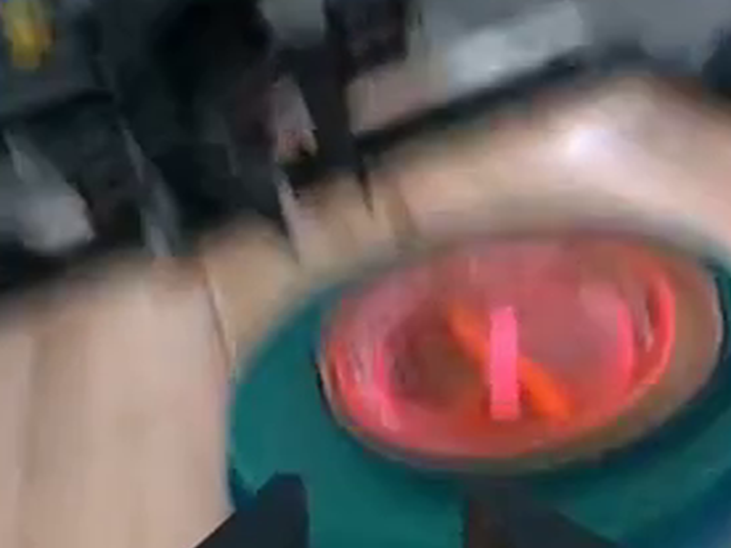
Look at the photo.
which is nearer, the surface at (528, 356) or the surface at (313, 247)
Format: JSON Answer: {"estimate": "surface at (528, 356)"}
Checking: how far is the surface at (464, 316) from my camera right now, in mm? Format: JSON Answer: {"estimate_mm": 444}
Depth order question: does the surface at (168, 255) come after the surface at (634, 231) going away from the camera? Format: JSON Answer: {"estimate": true}
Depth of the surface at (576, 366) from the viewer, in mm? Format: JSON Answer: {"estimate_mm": 384}
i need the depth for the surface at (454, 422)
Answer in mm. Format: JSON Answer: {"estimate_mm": 377}
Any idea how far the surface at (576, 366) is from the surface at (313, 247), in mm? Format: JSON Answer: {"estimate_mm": 262}
